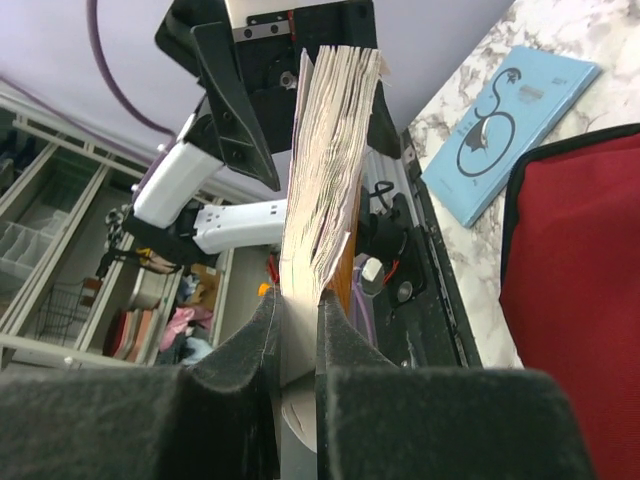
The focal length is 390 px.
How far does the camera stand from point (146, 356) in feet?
7.447

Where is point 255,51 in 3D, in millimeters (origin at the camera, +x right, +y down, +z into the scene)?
(-49, -138, 281)

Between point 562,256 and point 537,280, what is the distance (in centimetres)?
2.3

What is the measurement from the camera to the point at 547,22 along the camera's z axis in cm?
50.1

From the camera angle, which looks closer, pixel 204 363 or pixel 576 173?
pixel 204 363

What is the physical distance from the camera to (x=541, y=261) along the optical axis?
24.2cm

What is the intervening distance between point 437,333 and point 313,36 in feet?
1.173

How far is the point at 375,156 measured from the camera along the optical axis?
807mm

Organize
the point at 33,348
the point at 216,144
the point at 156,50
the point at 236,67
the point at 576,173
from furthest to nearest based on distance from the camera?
the point at 33,348
the point at 156,50
the point at 216,144
the point at 236,67
the point at 576,173

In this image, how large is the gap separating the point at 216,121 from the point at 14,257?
2665 millimetres

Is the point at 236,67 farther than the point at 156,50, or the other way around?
the point at 156,50

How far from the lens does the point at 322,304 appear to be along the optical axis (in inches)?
4.75

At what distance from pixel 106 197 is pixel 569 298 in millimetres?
3219

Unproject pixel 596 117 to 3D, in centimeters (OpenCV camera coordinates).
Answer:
(27.7, -12.7, 39.2)

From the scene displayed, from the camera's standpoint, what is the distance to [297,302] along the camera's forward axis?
0.427 feet

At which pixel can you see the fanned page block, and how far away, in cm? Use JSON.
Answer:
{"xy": [325, 179], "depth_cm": 14.9}

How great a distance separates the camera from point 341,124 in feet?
0.497

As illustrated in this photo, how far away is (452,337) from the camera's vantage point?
0.458 metres
